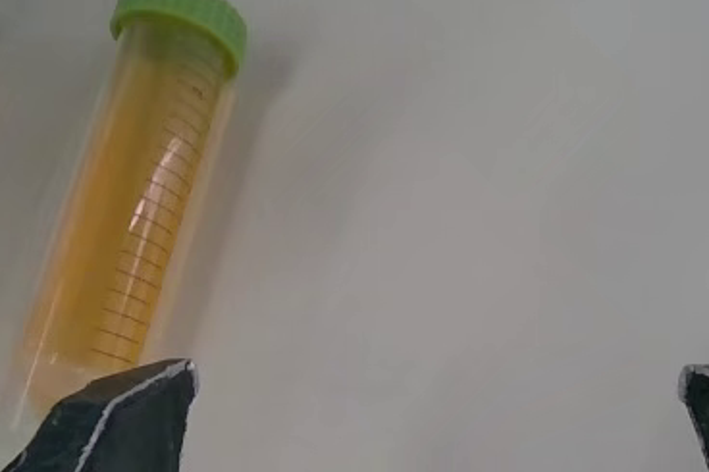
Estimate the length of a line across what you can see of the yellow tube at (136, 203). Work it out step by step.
True size: about 3.1 cm
Edge pixels: (74, 186), (193, 219)
Apparent size = sqrt((193 - 74)^2 + (219 - 186)^2) = 123 px
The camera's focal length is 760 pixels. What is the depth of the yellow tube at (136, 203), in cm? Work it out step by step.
Distance from the camera = focal length * true size / apparent size = 760 * 3.1 / 123 = 19.2 cm
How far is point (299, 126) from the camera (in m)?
0.226
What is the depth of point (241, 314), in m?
0.209
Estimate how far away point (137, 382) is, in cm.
8.5
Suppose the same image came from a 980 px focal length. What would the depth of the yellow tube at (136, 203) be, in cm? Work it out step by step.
Distance from the camera = focal length * true size / apparent size = 980 * 3.1 / 123 = 24.7 cm
